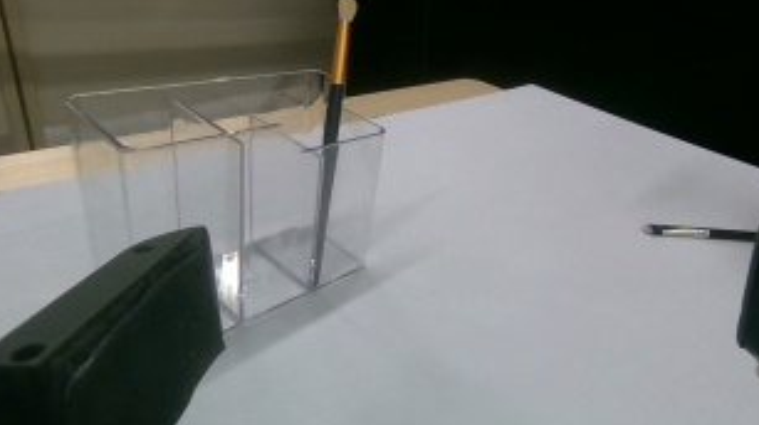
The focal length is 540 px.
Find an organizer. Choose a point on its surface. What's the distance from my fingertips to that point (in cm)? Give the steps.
Where the fingertips would meet: pixel (471, 245), depth ≈ 11.4 cm
Organizer: pixel (201, 154), depth ≈ 20.4 cm
Ahead = object depth − fingertip depth = 20.4 − 11.4 = 9.0 cm
Right of the fingertips ≈ -9.5 cm
Down from the fingertips ≈ -2.9 cm
Total distance = √(ahead² + right² + down²) = √(9.0² + (-9.5)² + (-2.9)²) = 13.4 cm
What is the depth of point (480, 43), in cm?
154.7
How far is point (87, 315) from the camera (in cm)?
6.2
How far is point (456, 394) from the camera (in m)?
0.246
